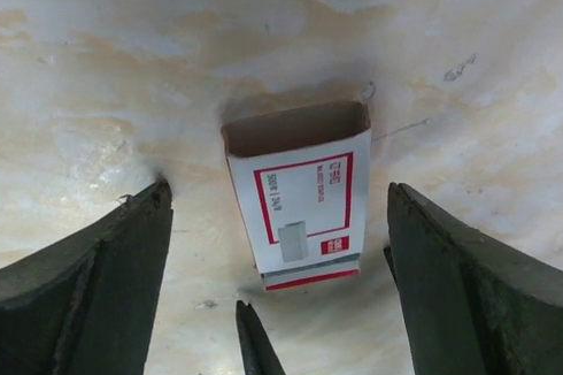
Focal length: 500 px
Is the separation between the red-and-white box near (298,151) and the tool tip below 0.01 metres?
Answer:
no
